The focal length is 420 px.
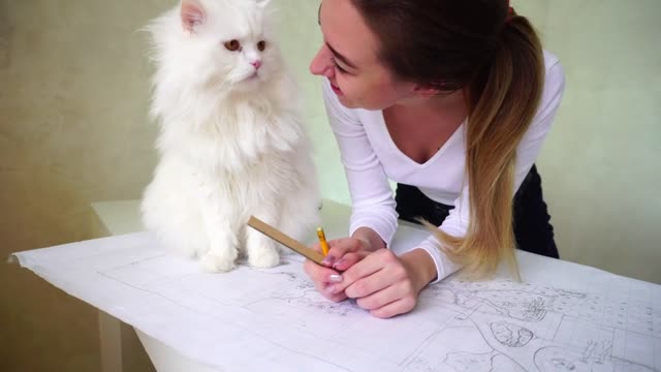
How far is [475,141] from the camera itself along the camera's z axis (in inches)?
28.0

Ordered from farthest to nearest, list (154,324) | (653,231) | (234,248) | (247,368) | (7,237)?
(653,231), (7,237), (234,248), (154,324), (247,368)

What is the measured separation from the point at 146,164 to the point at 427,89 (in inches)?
36.3

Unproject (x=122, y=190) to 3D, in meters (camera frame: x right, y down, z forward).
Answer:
(-0.60, 0.01, 1.20)

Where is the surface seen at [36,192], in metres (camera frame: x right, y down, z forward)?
(-0.72, 0.02, 1.02)

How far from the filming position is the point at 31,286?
1.03 metres

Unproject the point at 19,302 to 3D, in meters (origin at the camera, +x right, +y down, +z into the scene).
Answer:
(-0.76, 0.28, 1.01)

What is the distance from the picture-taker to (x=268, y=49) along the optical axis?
725 mm

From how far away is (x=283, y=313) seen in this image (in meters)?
0.57

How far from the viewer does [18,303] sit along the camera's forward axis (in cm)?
101

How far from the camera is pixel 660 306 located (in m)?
0.65

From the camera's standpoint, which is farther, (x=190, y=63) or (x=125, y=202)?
(x=125, y=202)

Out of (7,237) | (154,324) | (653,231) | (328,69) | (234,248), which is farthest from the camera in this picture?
(653,231)

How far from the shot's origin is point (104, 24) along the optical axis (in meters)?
1.07

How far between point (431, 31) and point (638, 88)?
1238mm

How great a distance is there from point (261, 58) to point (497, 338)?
544 millimetres

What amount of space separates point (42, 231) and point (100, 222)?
6.3 inches

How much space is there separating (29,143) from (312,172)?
695mm

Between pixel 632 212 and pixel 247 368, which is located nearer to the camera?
pixel 247 368

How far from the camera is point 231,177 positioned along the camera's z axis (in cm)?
73

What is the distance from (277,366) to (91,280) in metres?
0.36

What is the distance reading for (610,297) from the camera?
672 millimetres

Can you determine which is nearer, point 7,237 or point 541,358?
point 541,358
